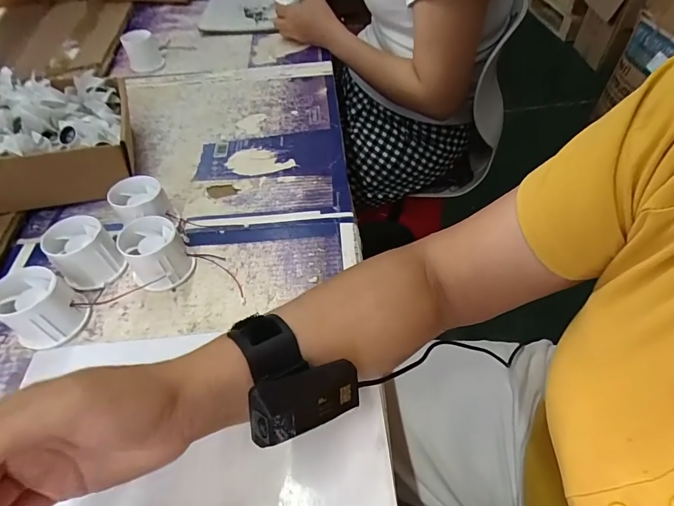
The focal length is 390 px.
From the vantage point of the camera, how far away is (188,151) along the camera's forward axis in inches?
21.17

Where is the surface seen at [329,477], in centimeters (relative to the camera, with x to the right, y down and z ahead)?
(-0.5, 15.9, 27.5)

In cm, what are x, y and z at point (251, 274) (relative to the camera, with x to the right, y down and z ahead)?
(-8.5, 2.1, 39.3)

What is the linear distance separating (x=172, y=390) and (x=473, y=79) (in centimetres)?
69.1

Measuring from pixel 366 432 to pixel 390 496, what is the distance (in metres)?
0.044

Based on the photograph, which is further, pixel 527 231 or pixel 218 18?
pixel 218 18

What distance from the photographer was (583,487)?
0.215 meters

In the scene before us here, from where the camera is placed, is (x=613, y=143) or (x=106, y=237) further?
(x=106, y=237)

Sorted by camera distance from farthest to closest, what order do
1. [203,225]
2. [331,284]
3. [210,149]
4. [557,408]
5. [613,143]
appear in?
1. [210,149]
2. [203,225]
3. [331,284]
4. [557,408]
5. [613,143]

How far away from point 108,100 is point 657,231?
60.1 cm

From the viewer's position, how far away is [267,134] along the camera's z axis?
1.829ft

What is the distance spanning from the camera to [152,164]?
1.727 feet

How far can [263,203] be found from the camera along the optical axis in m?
0.460

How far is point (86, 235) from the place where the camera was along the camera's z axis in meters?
0.384

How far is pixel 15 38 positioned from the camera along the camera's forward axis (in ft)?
2.946

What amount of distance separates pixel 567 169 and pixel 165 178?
0.443 m

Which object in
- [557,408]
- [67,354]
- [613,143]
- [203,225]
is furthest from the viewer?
[203,225]

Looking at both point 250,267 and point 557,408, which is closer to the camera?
point 557,408

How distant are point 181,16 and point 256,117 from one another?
1.422 ft

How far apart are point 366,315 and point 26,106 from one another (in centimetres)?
46.2

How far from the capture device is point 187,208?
1.498 ft

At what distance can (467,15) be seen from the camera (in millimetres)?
567

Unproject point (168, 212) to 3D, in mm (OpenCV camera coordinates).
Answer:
(-180, -44, 422)
